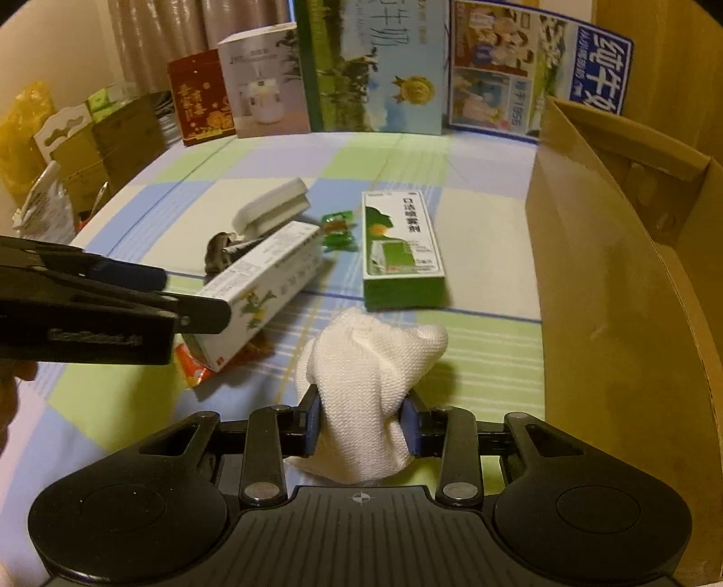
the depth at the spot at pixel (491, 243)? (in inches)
11.4
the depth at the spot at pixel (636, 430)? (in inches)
3.2
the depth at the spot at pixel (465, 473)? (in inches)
2.5
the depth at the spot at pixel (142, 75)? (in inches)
47.0
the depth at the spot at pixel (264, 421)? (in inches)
3.4
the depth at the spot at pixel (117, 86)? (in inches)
34.1
